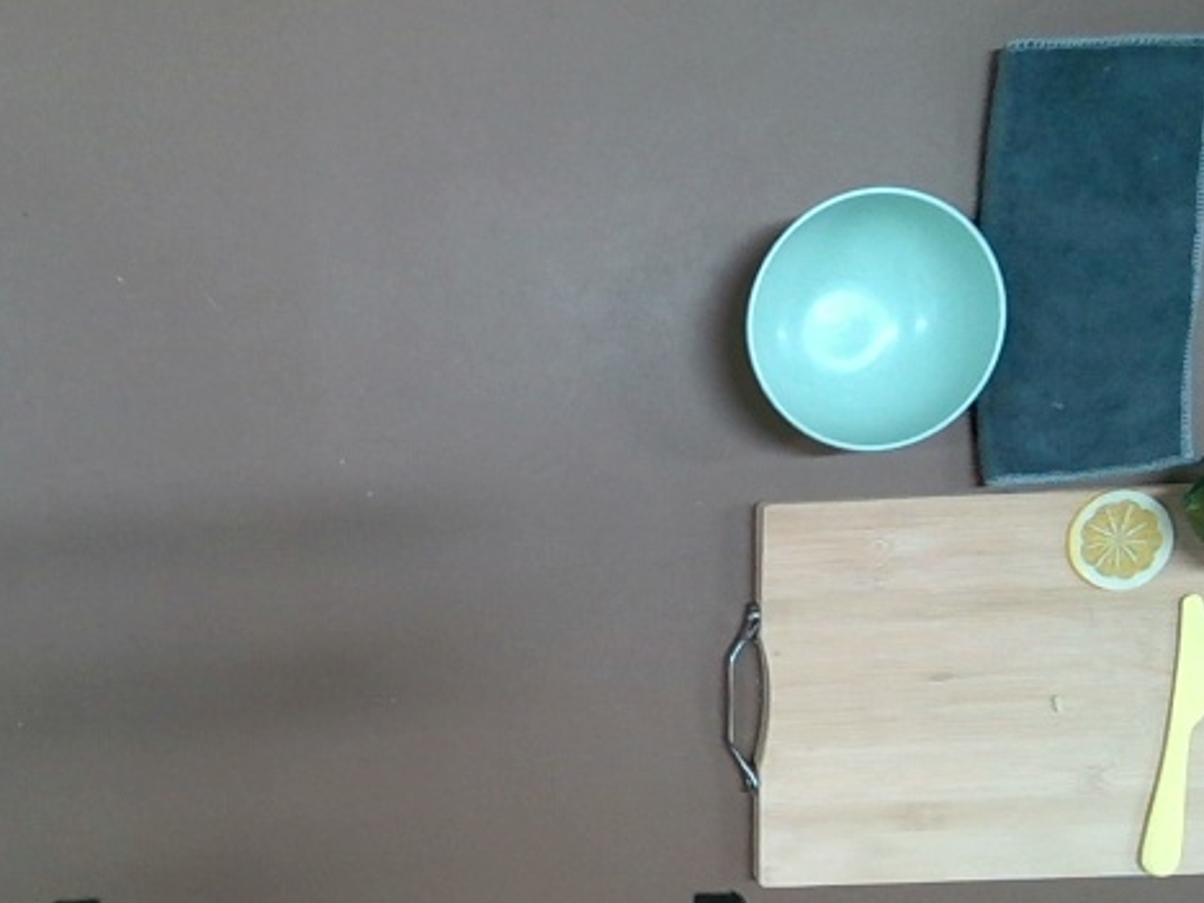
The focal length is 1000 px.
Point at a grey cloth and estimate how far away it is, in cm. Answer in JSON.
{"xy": [1099, 122], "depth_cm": 54.0}
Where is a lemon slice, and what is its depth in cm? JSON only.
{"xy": [1122, 531], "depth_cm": 56.5}
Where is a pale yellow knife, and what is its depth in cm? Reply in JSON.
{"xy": [1192, 675], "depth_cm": 58.0}
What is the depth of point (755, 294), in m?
0.514
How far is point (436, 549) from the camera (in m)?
0.588
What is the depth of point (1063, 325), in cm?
55.8
